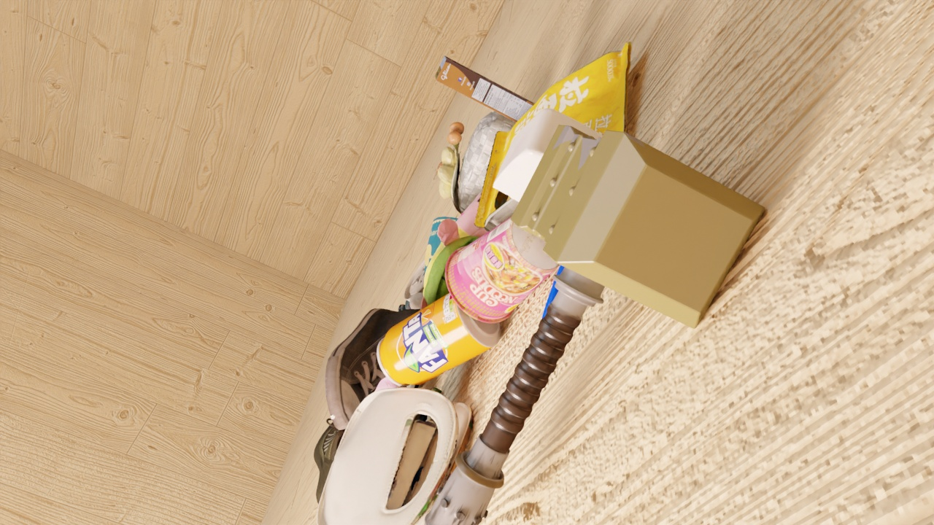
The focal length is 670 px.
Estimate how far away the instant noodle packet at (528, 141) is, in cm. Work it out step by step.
Edges: (629, 43), (476, 225)
Physical span ≈ 27.4 cm
Span in the image = √((629 − 476)² + (225 − 43)²) = 238 px
Depth = focal length × physical span / span in the image = 670 × 27.4 / 238 = 77.1 cm
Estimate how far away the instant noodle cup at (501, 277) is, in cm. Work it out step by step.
Edges: (461, 309), (539, 237)
Physical span ≈ 11.5 cm
Span in the image = √((539 − 461)² + (309 − 237)²) = 106 px
Depth = focal length × physical span / span in the image = 670 × 11.5 / 106 = 72.7 cm
